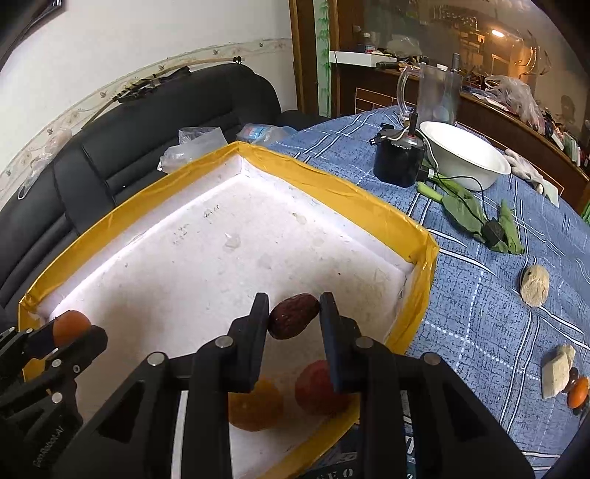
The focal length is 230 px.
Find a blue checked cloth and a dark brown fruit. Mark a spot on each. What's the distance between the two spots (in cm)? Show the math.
Blue checked cloth: at (478, 323), depth ≈ 12.8 cm
Dark brown fruit: at (294, 313), depth ≈ 11.1 cm
Gap in the image plane ≈ 15.2 cm
Depth gap = 12.8 - 11.1 = 1.7 cm
Distance = √(gap in the image plane² + depth gap²) = √(15.2² + 1.7²) = 15.3 cm
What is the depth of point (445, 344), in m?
0.12
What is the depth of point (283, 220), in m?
0.20
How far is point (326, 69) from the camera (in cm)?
97.1
